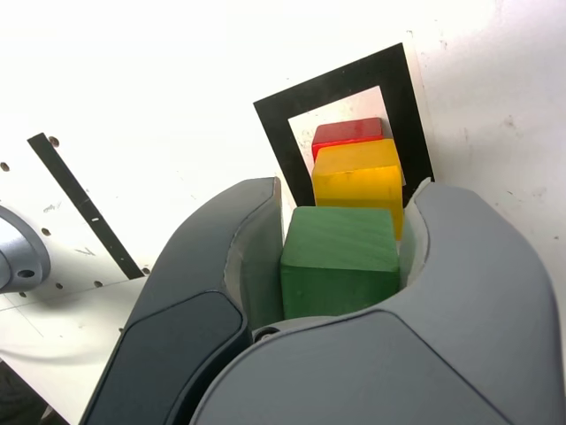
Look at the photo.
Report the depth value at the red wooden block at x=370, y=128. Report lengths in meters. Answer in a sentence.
In this image, the depth of the red wooden block at x=370, y=128 is roughly 0.201 m.
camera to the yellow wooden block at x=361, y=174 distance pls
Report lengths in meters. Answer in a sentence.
From the lens, the yellow wooden block at x=361, y=174 is about 0.157 m away.
